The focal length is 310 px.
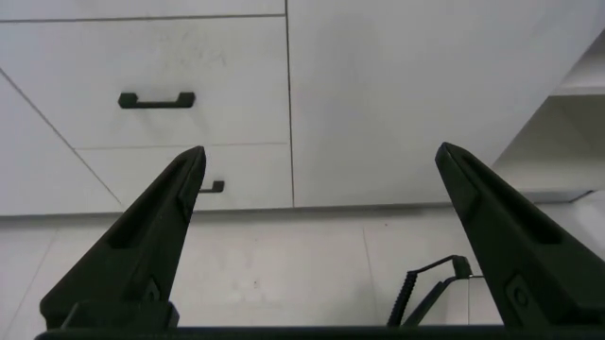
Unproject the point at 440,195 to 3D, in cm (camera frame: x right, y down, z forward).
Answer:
(30.6, 4.5, 66.0)

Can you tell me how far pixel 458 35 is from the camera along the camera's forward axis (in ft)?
1.210

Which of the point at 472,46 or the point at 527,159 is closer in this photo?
the point at 472,46

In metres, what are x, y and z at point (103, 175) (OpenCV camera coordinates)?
(-0.368, 0.002, 0.571)

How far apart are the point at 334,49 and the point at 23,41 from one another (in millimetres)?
376

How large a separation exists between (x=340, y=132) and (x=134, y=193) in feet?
1.423

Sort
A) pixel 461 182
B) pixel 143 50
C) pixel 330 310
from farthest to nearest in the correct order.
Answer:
pixel 330 310, pixel 143 50, pixel 461 182

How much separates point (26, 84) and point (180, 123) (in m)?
0.202

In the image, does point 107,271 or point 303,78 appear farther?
point 303,78

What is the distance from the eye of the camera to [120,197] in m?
0.630

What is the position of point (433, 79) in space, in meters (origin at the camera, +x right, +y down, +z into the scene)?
(0.184, -0.131, 0.419)

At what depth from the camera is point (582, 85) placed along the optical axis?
18.36 inches

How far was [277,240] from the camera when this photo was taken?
73.6cm

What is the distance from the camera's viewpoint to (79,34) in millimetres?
359

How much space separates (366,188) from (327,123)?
204 mm

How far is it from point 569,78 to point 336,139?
38.2 centimetres

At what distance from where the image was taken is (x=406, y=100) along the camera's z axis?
17.60 inches

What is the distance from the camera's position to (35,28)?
354mm

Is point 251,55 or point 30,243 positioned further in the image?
point 30,243

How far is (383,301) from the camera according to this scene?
0.649 m

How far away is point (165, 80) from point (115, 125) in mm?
133

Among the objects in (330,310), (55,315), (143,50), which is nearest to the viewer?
(55,315)

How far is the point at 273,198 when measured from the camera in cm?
64.1
